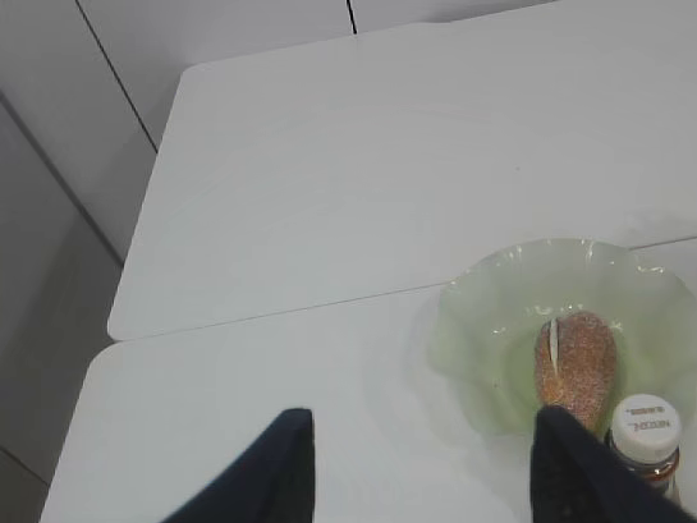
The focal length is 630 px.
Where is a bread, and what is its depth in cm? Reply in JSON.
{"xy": [581, 382], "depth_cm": 46.0}
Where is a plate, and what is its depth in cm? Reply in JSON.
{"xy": [493, 310], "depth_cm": 56.6}
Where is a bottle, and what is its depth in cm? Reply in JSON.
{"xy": [643, 435], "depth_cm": 30.9}
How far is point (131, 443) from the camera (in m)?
0.555
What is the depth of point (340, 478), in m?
0.498
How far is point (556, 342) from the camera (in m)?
0.483
